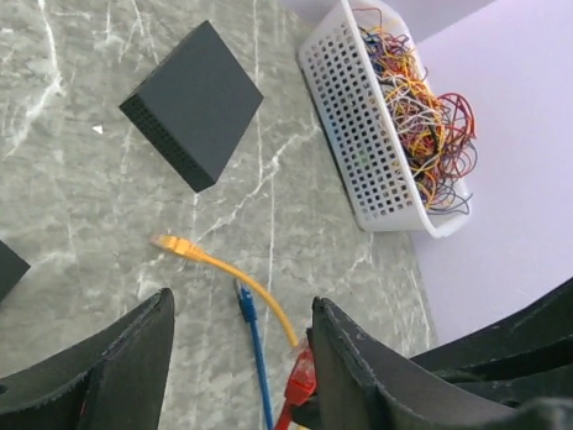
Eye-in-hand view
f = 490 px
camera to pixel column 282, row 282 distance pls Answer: 0.498 m
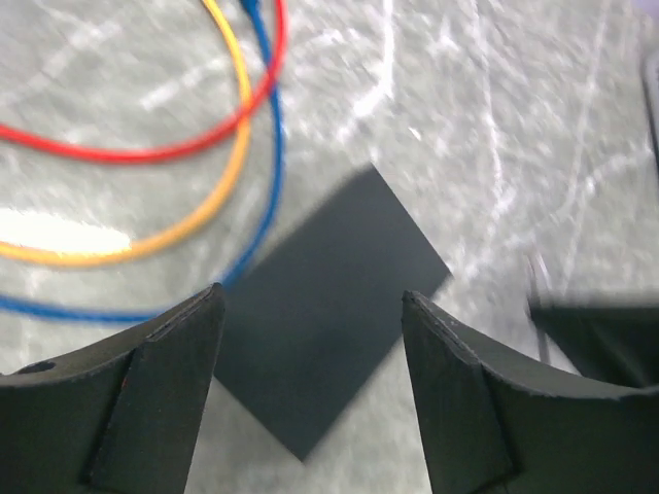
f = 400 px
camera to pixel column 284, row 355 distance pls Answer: 0.224 m
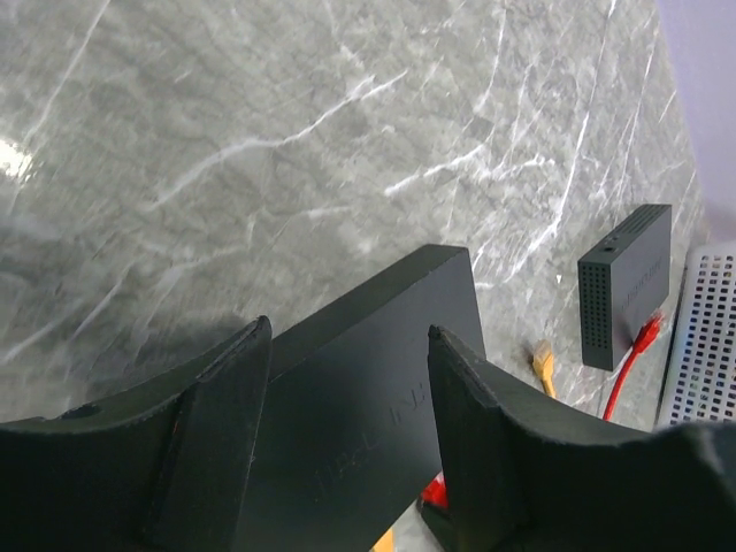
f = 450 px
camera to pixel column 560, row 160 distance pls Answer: 0.320 m
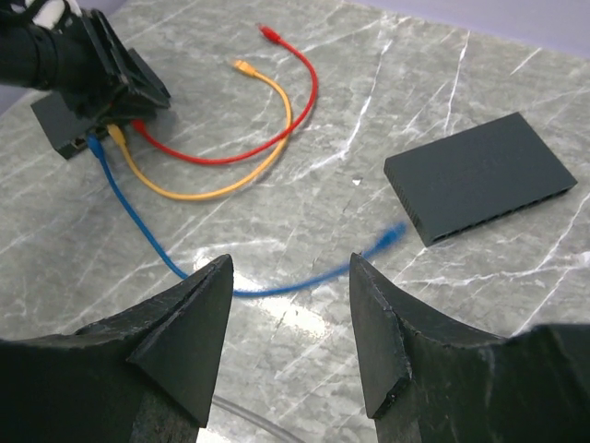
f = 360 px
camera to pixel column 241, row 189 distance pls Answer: 0.417 m
